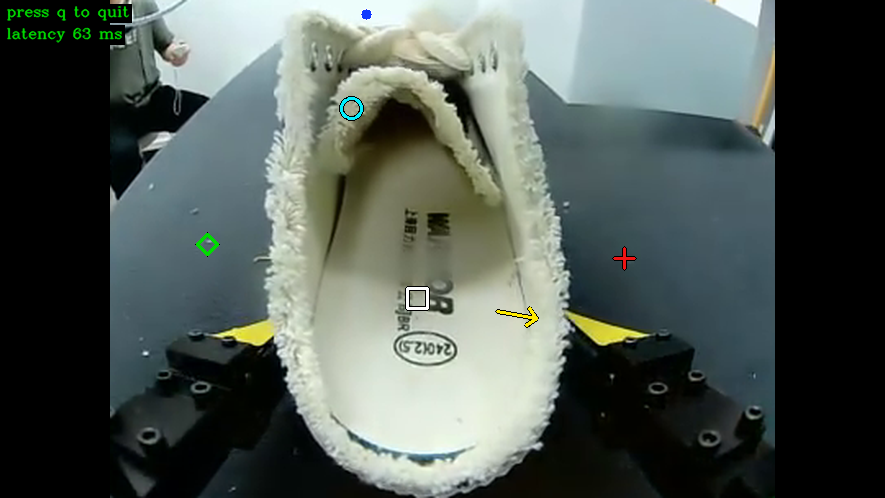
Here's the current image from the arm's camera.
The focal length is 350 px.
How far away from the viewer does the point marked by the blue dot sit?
46.0 inches
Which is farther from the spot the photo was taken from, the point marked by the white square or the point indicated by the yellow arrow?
The point marked by the white square
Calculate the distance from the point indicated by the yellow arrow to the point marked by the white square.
1.6 inches
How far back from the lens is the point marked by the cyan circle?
3.9 inches
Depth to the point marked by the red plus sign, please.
6.3 inches
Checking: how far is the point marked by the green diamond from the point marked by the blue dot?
55.7 inches
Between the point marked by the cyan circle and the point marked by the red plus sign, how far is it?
5.7 inches
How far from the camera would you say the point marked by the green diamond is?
6.0 inches
